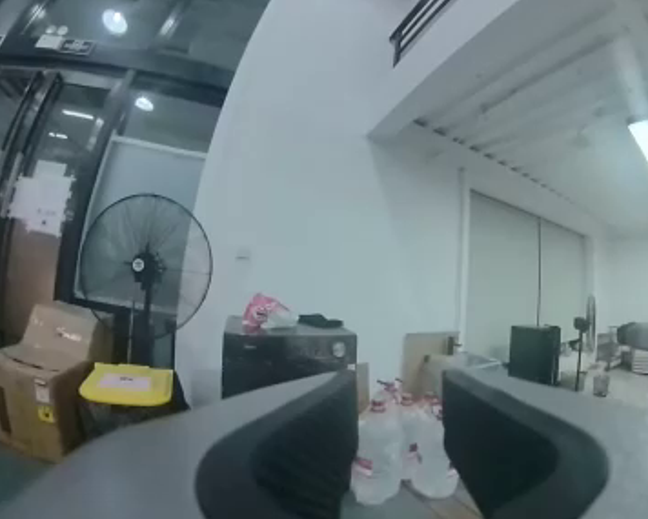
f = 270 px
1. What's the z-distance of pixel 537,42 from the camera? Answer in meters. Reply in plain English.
From where the picture was taken, pixel 537,42 is about 1.05 m away.
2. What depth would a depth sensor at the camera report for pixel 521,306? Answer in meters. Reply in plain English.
From the lens, pixel 521,306 is about 3.10 m away.
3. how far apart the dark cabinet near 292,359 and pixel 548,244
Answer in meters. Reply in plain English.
The vector from the dark cabinet near 292,359 to pixel 548,244 has a length of 4.34 m.
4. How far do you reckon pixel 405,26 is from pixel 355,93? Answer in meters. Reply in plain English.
The 3D distance between pixel 405,26 and pixel 355,93 comes to 0.97 m.
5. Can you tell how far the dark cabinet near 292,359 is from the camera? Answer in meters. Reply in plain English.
The dark cabinet near 292,359 lies at roughly 1.19 m from the camera.
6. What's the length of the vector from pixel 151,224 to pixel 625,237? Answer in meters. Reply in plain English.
distance from pixel 151,224 to pixel 625,237 is roughly 7.34 m
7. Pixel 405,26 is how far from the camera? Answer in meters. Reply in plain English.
The photo places pixel 405,26 at a depth of 2.12 m.
